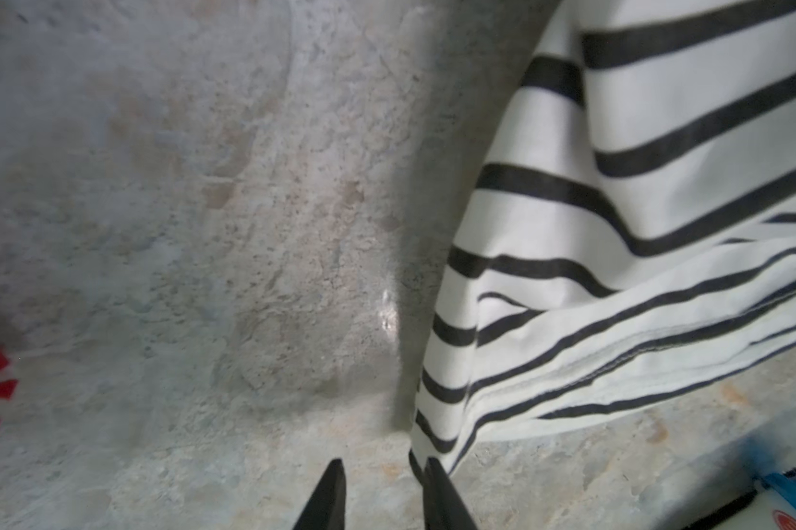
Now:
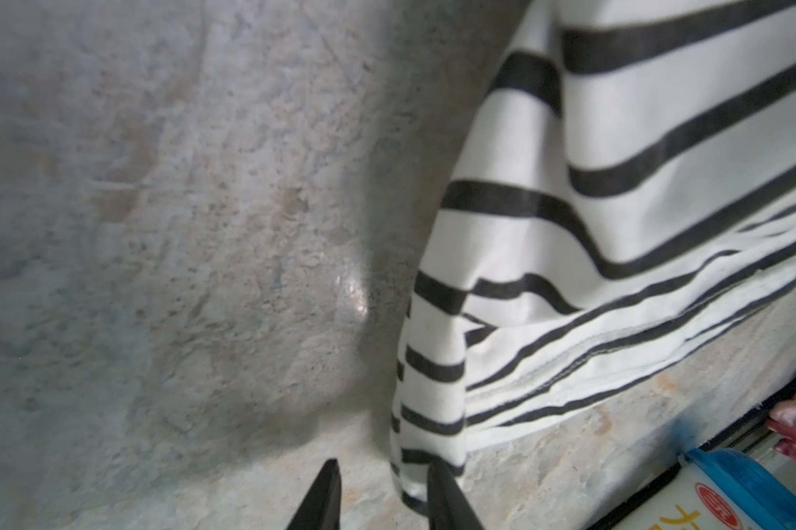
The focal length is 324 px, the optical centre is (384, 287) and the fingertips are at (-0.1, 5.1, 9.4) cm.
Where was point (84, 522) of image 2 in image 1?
[176, 459]
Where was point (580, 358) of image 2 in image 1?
[626, 353]
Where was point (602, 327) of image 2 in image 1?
[650, 323]
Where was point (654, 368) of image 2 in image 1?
[714, 373]
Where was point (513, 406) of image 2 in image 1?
[553, 396]
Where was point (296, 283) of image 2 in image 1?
[351, 263]
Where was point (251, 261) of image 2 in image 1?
[316, 243]
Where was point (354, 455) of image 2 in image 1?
[396, 430]
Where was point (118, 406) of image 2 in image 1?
[208, 360]
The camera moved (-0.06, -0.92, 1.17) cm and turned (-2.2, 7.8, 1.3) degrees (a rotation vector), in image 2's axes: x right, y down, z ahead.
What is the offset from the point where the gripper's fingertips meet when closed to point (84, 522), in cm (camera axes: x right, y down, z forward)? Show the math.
Same point in image 1: (176, 459)
Lens distortion: small
With the camera's turn undone = (176, 459) rotated by (2.2, -7.8, -1.3) degrees = (117, 466)
Parallax in y = 466 − 522 = -56 px
Pixels from centre = 466 − 287 = 179 px
Depth = (focal length × move down − pixels from centre × move ahead) / parallax = (324 × (-0.92) − 179 × 1.17) / (-56) = (-298.08 − 209.43) / (-56) = -507.51 / (-56) = 9.1 cm
Right of the camera ≈ -8.4 cm
Down from the camera ≈ 6.2 cm
From the fingertips = (right, down, depth) − fingertips = (-8.4, 6.2, 9.1) − (-0.1, 5.1, 9.4) = (-8.3, 1.1, -0.3) cm
Would closing now pinch that exact spot? no
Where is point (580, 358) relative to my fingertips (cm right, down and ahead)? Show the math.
Same point in image 1: (626, 353)
Lens distortion: small
With the camera's turn undone = (626, 353) rotated by (2.2, -7.8, -1.3) degrees = (563, 331)
Parallax in y = 331 − 358 = -27 px
Pixels from centre = 331 − 287 = 44 px
Depth = (focal length × move down − pixels from centre × move ahead) / parallax = (324 × (-0.92) − 44 × 1.17) / (-27) = (-298.08 − 51.48) / (-27) = -349.56 / (-27) = 12.9 cm
Right of the camera ≈ 7.8 cm
Down from the camera ≈ 2.6 cm
From the fingertips = (right, down, depth) − fingertips = (7.8, 2.6, 12.9) − (-0.1, 5.1, 9.4) = (7.9, -2.5, 3.5) cm
Would closing now pinch that exact spot? no
